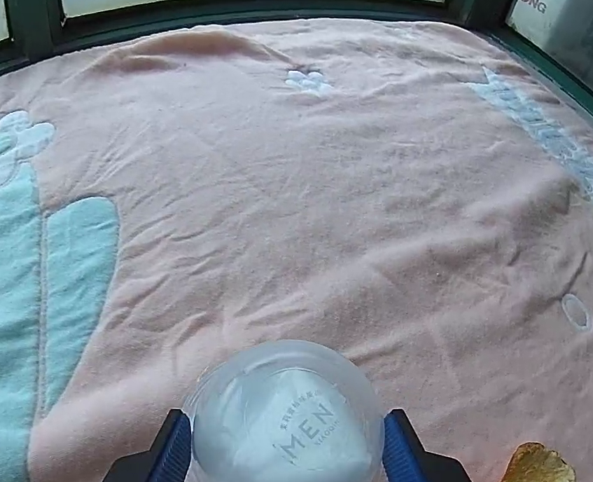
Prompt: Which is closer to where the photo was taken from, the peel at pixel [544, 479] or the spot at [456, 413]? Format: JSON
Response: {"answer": "peel at pixel [544, 479]"}

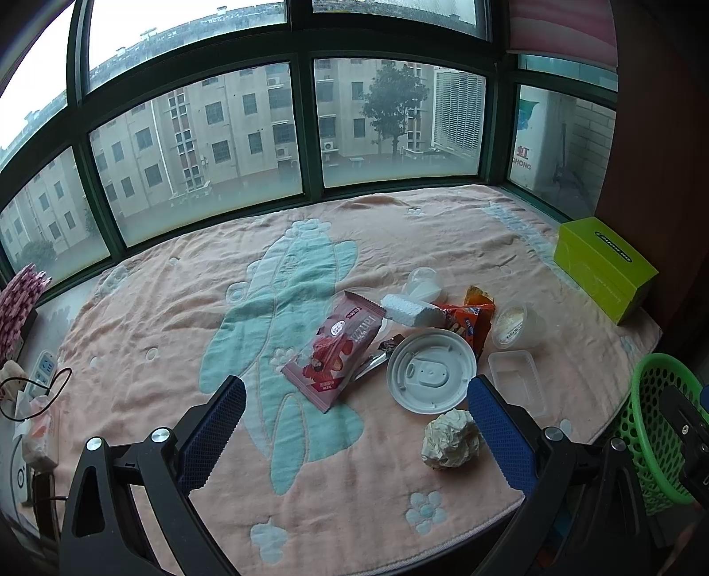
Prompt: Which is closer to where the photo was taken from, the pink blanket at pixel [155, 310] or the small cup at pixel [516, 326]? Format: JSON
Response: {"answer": "small cup"}

